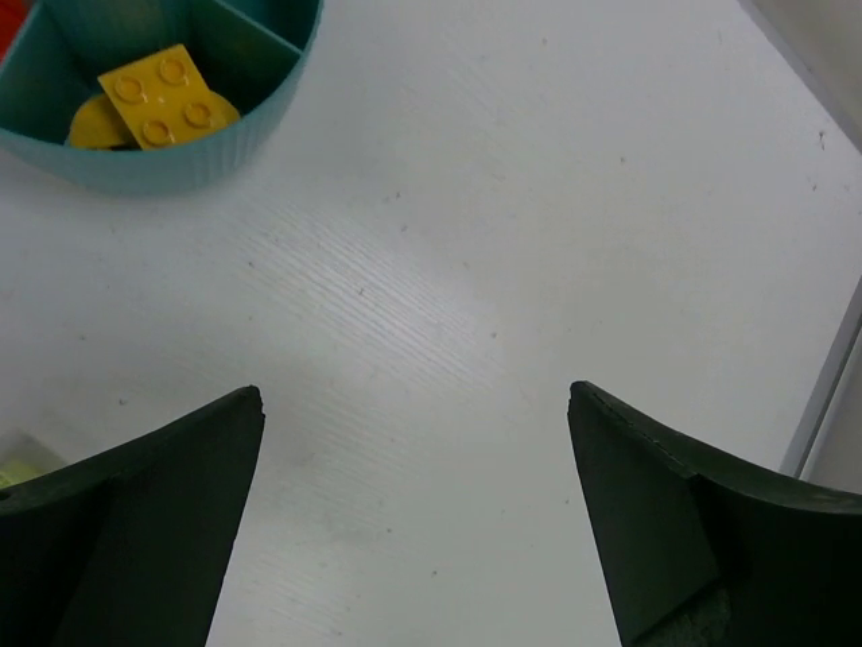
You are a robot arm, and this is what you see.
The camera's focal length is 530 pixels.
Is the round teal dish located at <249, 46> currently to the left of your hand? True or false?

true

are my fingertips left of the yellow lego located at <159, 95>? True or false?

false

